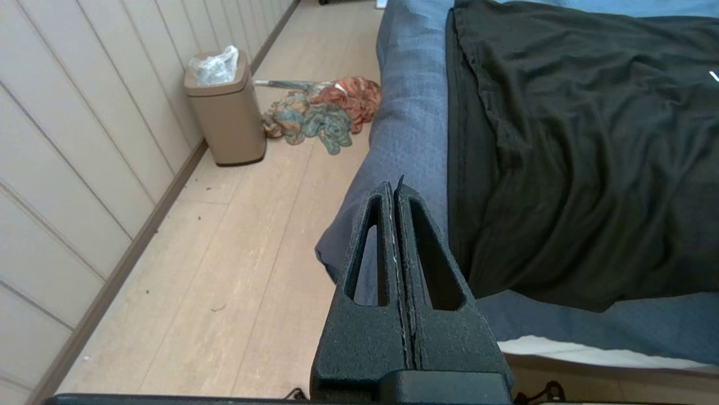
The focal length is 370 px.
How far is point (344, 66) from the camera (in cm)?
164.7
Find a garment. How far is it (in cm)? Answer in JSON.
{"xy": [585, 232], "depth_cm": 34.3}
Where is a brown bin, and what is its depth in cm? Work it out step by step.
Position in the image: (223, 103)
Edge pixels: (198, 118), (257, 104)
Size in pixels = √((257 - 198)² + (118 - 104)²) = 61 px
Actual size ≈ 18.7 cm
Depth = focal length × actual size / size in pixels = 370 × 18.7 / 61 = 113.4 cm
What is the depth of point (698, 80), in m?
0.415
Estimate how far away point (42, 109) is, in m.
0.778
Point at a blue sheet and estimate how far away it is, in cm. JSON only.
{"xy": [667, 327], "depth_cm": 39.4}
